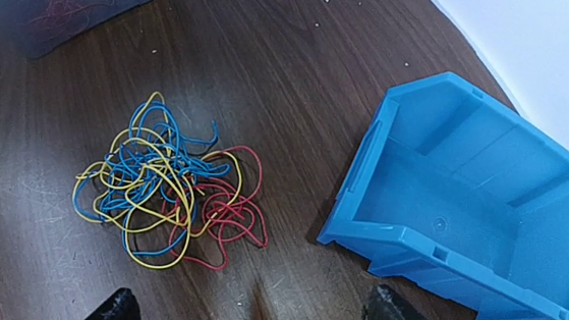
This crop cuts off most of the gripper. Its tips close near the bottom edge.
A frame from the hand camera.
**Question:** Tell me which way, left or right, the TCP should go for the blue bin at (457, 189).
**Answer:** right

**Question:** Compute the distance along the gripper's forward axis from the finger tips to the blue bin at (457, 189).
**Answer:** about 7.9 inches

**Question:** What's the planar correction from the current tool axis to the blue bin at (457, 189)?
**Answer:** 8.6 inches to the right; 4.0 inches down

